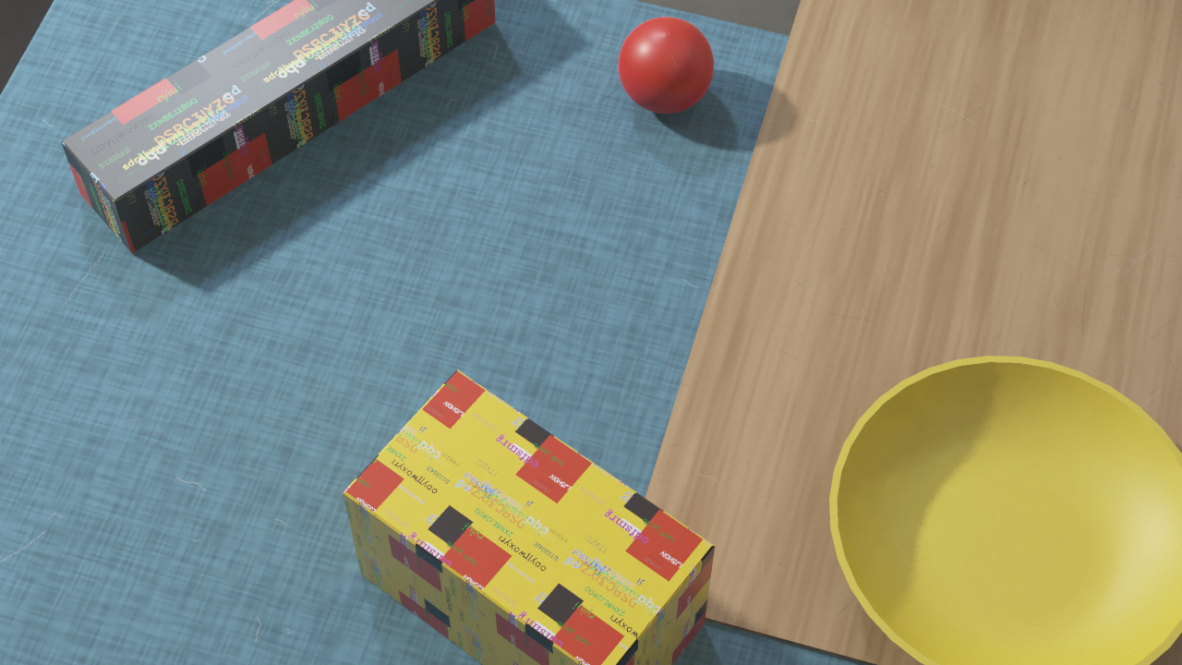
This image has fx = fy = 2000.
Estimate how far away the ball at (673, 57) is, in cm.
88.4
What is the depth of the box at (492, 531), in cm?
76.1
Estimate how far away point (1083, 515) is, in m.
0.800
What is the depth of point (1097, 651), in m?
0.761
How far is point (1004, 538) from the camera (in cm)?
79.4
